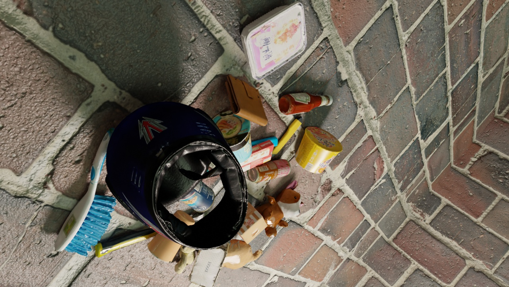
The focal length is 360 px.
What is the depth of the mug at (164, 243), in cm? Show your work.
Opposite edges: (184, 211), (156, 257)
True span parallel to the image plane: about 14.3 cm
Span in pixels = sqrt((184 - 156)^2 + (257 - 211)^2) = 54 px
Depth = focal length * true span / span in pixels = 360 * 14.3 / 54 = 95.3 cm
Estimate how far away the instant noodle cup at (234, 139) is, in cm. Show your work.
Opposite edges: (221, 112), (249, 157)
True span parallel to the image plane: about 14.0 cm
Span in pixels = sqrt((249 - 221)^2 + (157 - 112)^2) = 53 px
Depth = focal length * true span / span in pixels = 360 * 14.0 / 53 = 95.1 cm
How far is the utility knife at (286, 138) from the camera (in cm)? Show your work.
Opposite edges: (301, 116), (272, 154)
True span parallel to the image plane: about 15.2 cm
Span in pixels = sqrt((301 - 272)^2 + (154 - 116)^2) = 48 px
Depth = focal length * true span / span in pixels = 360 * 15.2 / 48 = 114.0 cm
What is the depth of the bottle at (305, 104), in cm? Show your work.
Opposite edges: (278, 106), (332, 98)
True span parallel to the image plane: about 16.5 cm
Span in pixels = sqrt((332 - 278)^2 + (106 - 98)^2) = 55 px
Depth = focal length * true span / span in pixels = 360 * 16.5 / 55 = 108.0 cm
